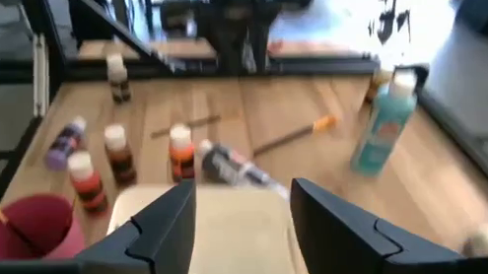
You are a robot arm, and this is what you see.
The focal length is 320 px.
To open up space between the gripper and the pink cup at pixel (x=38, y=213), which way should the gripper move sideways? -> right
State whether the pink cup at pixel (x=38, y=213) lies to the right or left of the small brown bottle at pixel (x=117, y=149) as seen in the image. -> left
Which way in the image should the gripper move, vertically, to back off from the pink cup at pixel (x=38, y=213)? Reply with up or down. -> up
